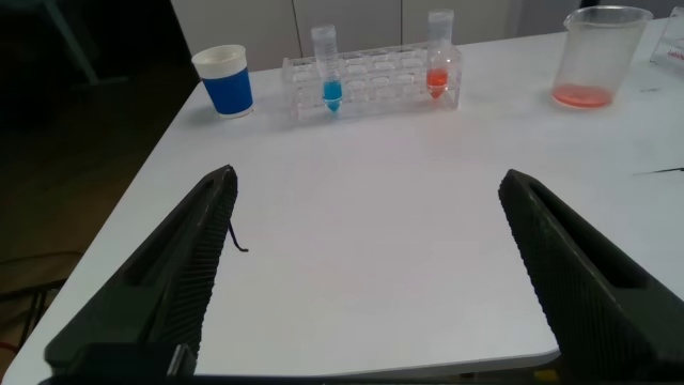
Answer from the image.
Seen from the camera, the blue tube near (x=327, y=74) lies at a depth of 46.5 centimeters.
Seen from the camera, the red tube near (x=438, y=59) lies at a depth of 45.4 centimeters.
Seen from the camera, the surface at (x=631, y=18) lies at a depth of 40.6 centimeters.
Seen from the camera, the surface at (x=118, y=283) lies at a depth of 7.4 centimeters.
Seen from the camera, the surface at (x=468, y=189) lies at a depth of 35.5 centimeters.
Seen from the camera, the surface at (x=21, y=272) lies at a depth of 141.4 centimeters.
The estimated distance from the blue tube near (x=327, y=74) to the red tube near (x=438, y=59) is 14.8 centimeters.
The real-world distance between the surface at (x=386, y=293) and the surface at (x=118, y=283) is approximately 23.0 centimeters.
